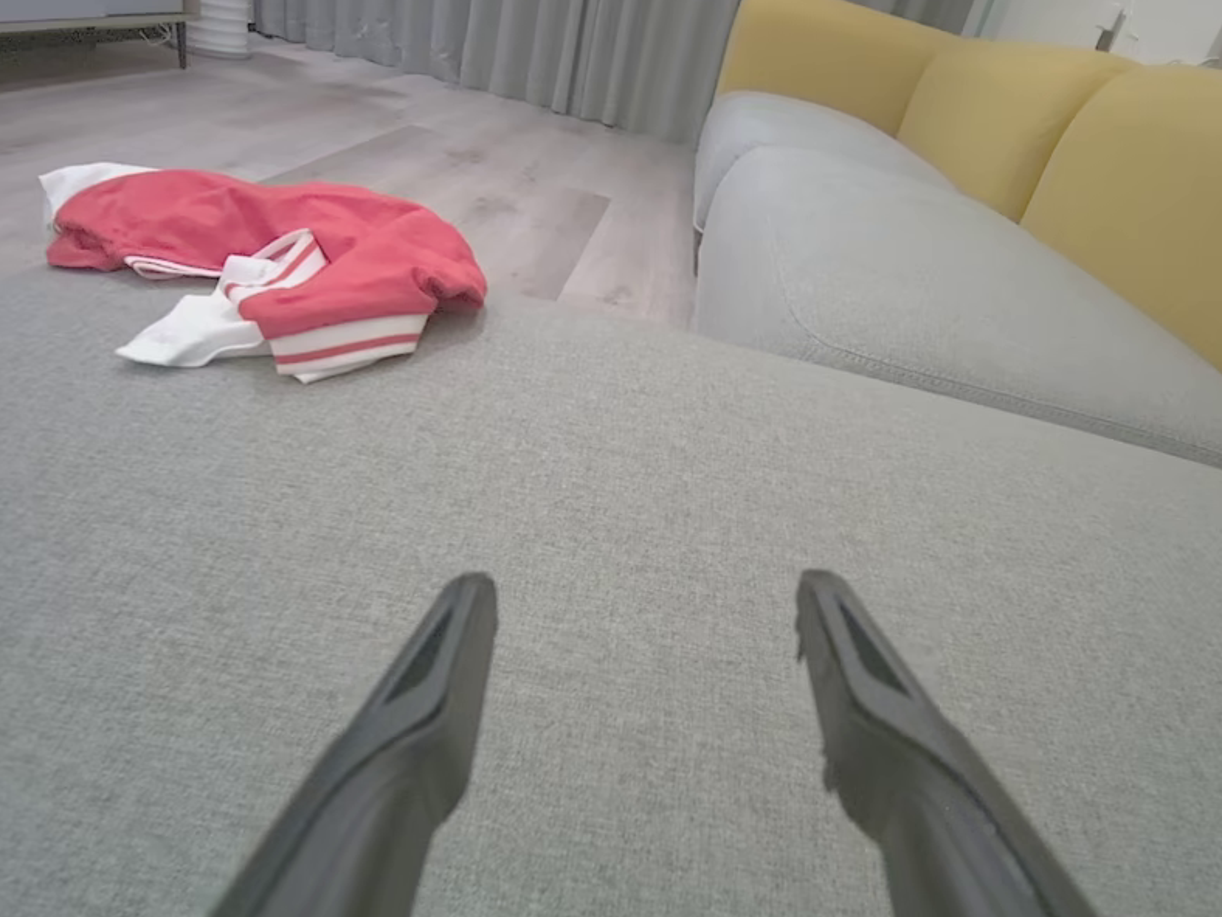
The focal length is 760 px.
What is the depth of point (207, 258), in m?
0.377
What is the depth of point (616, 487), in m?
0.287
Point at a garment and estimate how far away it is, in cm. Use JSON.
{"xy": [341, 262], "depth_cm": 33.1}
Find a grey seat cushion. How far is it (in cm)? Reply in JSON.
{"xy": [872, 278], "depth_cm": 74.3}
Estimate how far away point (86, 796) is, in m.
0.162
